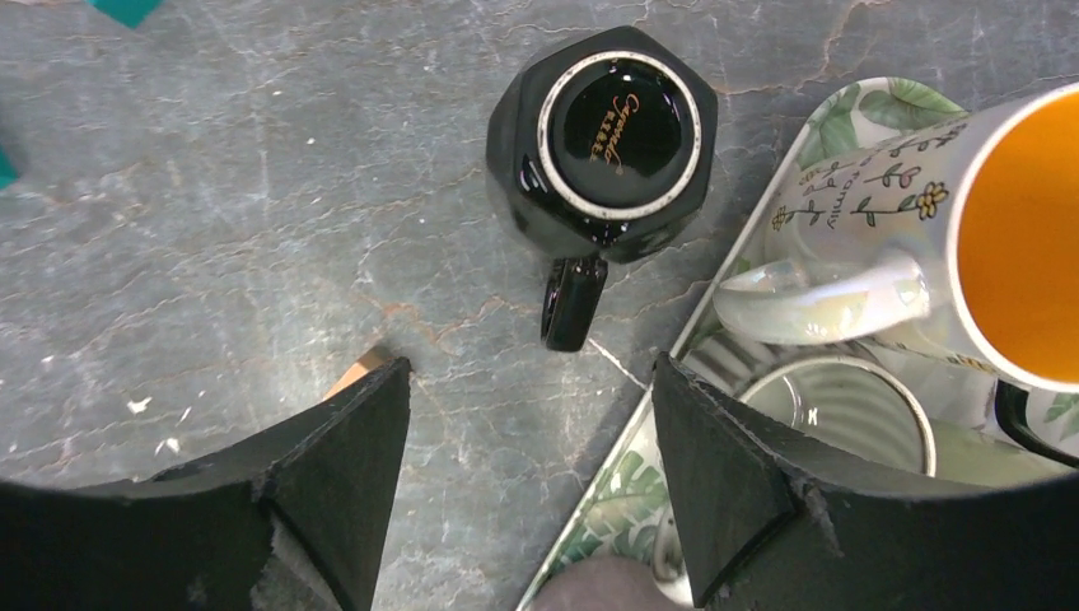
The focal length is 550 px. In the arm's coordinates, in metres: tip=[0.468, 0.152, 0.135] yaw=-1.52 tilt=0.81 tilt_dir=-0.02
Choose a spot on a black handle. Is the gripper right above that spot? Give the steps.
Black handle: at (574, 283)
Where the gripper would land: (516, 320)
Gap right in the image: about 0.018 m
Gap up in the image: about 0.022 m
Image right, in the arm's axes = (cos(yaw), sin(yaw)) = (cos(-1.52), sin(-1.52)) = (0.051, -0.999)
Image up, in the arm's axes = (-sin(yaw), cos(yaw)) = (0.999, 0.051)
Move = gap right * image right + gap up * image up = 0.018 * (0.051, -0.999) + 0.022 * (0.999, 0.051) = (0.023, -0.017) m
Target = tip + move = (0.468, 0.152) + (0.023, -0.017) = (0.491, 0.135) m
Length of the move = sqrt(0.023^2 + (-0.017)^2) = 0.029 m
Lined up (within 0.02 m)? 0.029 >= 0.02, so no
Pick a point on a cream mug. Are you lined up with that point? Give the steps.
Cream mug: at (919, 229)
Where the gripper would land: (516, 320)
Gap right in the image: about 0.116 m
Gap up in the image: about 0.038 m
Image right, in the arm's axes = (cos(yaw), sin(yaw)) = (cos(-1.52), sin(-1.52)) = (0.051, -0.999)
Image up, in the arm's axes = (-sin(yaw), cos(yaw)) = (0.999, 0.051)
Move = gap right * image right + gap up * image up = 0.116 * (0.051, -0.999) + 0.038 * (0.999, 0.051) = (0.044, -0.114) m
Target = tip + move = (0.468, 0.152) + (0.044, -0.114) = (0.512, 0.038) m
Length of the move = sqrt(0.044^2 + (-0.114)^2) = 0.122 m
Lined up (within 0.02 m)? 0.122 >= 0.02, so no
